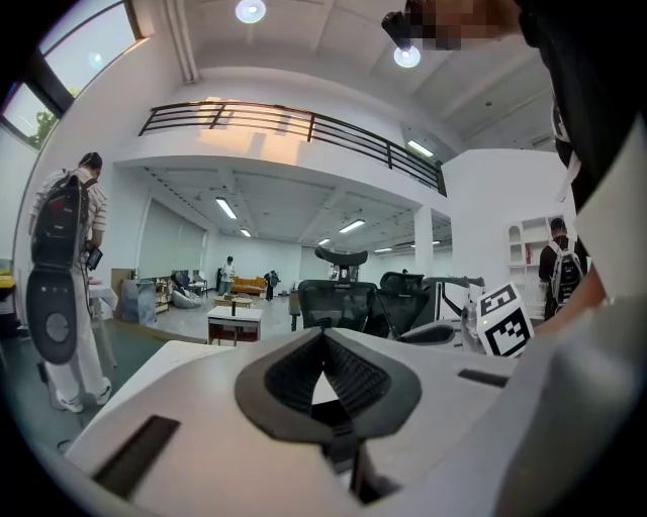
Estimate the extra distance from the camera to the point at column 318, row 243 compared with the point at column 450, row 297. Answer in a sentence.
Compared with the point at column 450, row 297, the point at column 318, row 243 is farther from the lens by 4.16 meters.

Need depth of the point at column 416, row 199 from the camera. Answer in a sentence.
Seen from the camera, the point at column 416, row 199 lies at a depth of 2.39 meters.

How far is the point at column 318, row 243 located from the point at column 450, row 297? Answer in a sentence.
Going straight from the point at column 318, row 243 to the point at column 450, row 297 covers 4.62 meters.

Do you think the point at column 273, row 273 or the point at column 336, row 324 is closer to the camera? Answer in a sentence.
Between the point at column 273, row 273 and the point at column 336, row 324, the one that comes first in depth is the point at column 336, row 324.

How far into the scene is the point at column 266, row 195, counting from the camera? Answer in a sentence.
The range from the camera to the point at column 266, row 195 is 3.15 meters.

